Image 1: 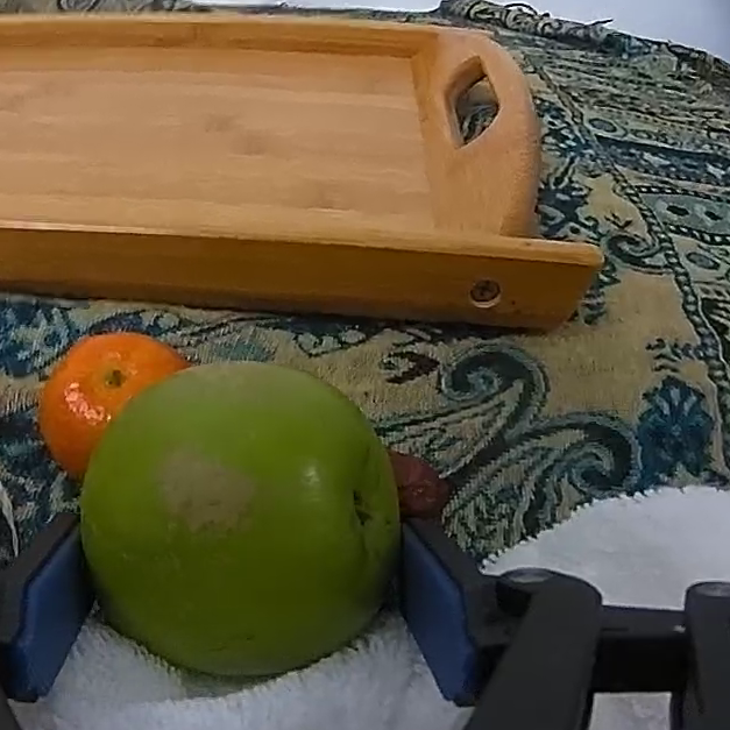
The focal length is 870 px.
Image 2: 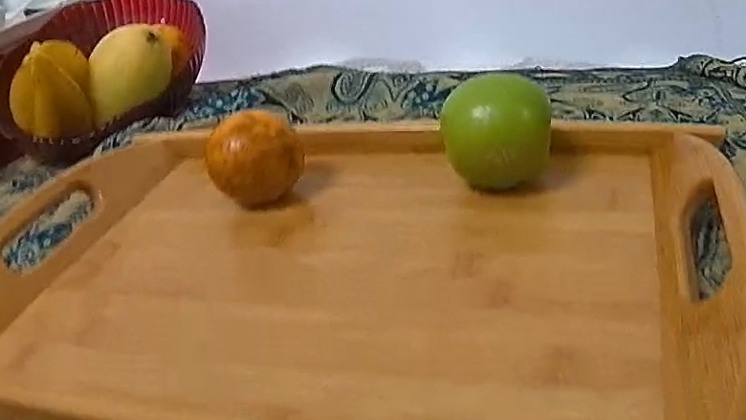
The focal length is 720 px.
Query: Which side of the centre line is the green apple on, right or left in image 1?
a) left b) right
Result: a)
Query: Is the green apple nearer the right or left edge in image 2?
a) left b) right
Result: b)
